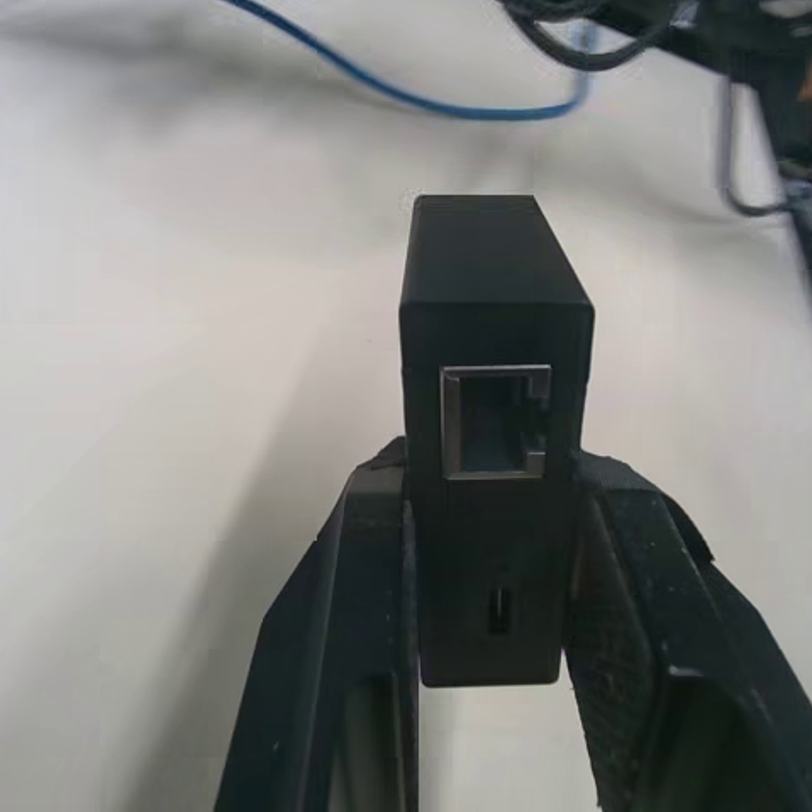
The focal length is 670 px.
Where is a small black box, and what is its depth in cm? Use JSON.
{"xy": [495, 311], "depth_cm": 7.2}
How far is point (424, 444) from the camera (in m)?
0.076
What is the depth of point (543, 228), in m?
0.101
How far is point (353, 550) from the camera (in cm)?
6.9
